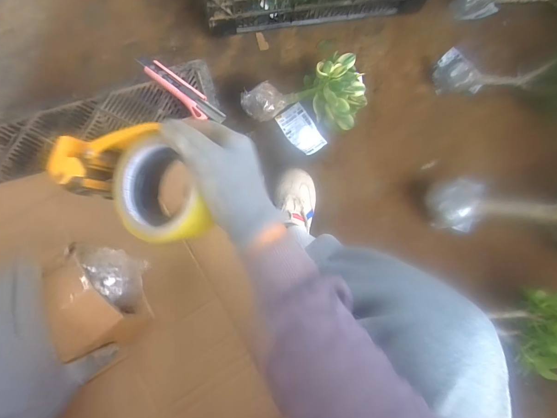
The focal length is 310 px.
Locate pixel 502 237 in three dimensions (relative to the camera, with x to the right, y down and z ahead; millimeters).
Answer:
(585, 73, 818)

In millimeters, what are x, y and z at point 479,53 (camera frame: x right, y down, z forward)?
(579, -449, 884)

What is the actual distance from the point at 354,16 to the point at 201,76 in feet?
1.775

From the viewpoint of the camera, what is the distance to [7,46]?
0.814 m

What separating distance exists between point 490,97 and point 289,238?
0.833 metres

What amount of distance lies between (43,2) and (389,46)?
950 millimetres

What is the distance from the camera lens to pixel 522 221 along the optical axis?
2.476 ft

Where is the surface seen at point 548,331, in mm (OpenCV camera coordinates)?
(565, 256, 661)

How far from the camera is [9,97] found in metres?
0.808

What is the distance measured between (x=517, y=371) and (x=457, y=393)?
0.683m

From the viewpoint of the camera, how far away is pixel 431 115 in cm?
81.8

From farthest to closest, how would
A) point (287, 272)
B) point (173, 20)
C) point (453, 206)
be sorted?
point (173, 20) > point (453, 206) > point (287, 272)

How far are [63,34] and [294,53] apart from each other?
61.3 centimetres

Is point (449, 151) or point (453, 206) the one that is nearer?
point (453, 206)

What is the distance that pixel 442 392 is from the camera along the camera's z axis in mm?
265

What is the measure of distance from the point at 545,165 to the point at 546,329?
0.605 metres

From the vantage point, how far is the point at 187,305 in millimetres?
421

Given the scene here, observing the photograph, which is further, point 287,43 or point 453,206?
point 287,43

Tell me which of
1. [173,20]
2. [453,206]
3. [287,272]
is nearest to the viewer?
[287,272]

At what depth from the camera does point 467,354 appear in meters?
0.276

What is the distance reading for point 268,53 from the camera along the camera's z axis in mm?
825

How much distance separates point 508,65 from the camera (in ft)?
2.829
